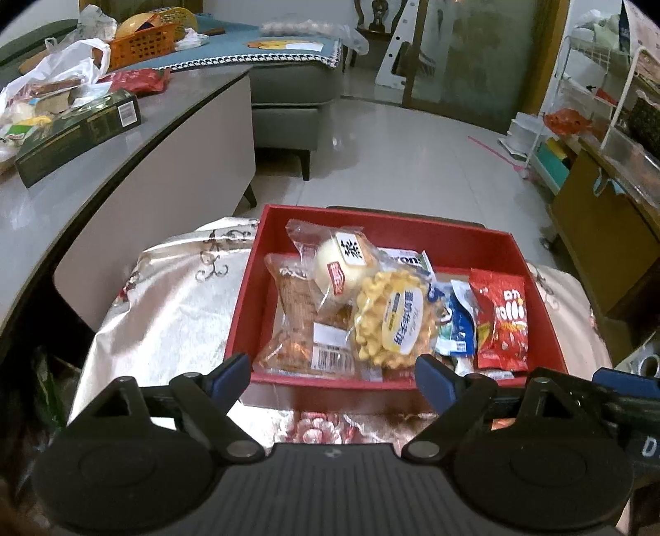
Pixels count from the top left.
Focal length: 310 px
- Work out how far the yellow waffle pack at 392,318 is from the camera's viewpoint. If it isn't there, say "can't see it".
- About 0.226 m.
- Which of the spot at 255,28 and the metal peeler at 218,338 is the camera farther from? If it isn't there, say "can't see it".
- can't see it
- Find a red packet. Give the pixel, then the depth in m. If it isn't there, say "can't see it".
- 136,78, 0.385 m
- How far from the spot at 524,297 is the spot at 116,373?
- Looks like 0.419 m.
- Where in the image do you see a grey counter, and how far from the camera (in m)? If it isn't there, say "can't see it".
- 124,136, 0.291 m
- Find a round bun pack. Give the pixel, then the depth in m. If it isn't there, say "can't see it".
- 342,264, 0.246 m
